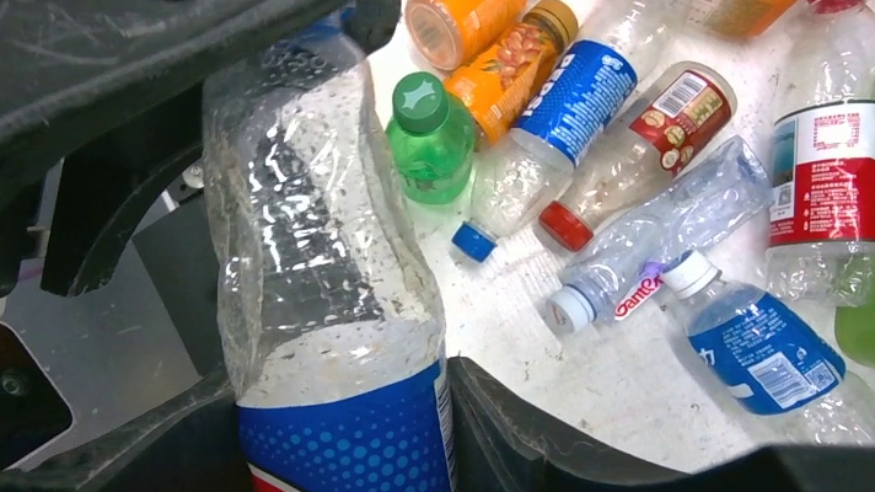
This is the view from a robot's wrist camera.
Could the robot's hand more easily wrap fully around the bottle @ x=664, y=129 than around the green cap @ x=418, y=97?

no

Which way would a fan aimed from the bottle @ x=664, y=129 at the green cap @ x=418, y=97 push the air, right or left as seen by the camera?

left

Tap the bottle @ x=664, y=129 on its right side, camera view. Does the bottle @ x=664, y=129 end up closer or farther, relative to the green cap @ x=418, y=97?

closer

